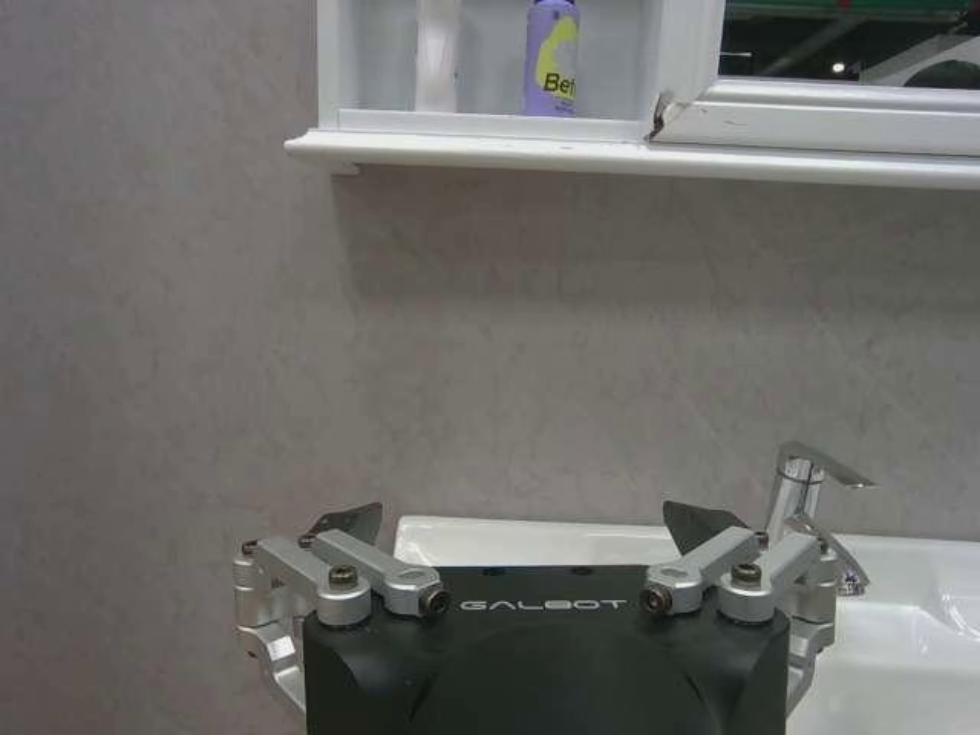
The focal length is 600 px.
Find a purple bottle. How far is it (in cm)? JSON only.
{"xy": [553, 62], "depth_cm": 49.2}
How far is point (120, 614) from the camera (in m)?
0.711
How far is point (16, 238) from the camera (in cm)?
62.0
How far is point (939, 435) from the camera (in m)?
0.640
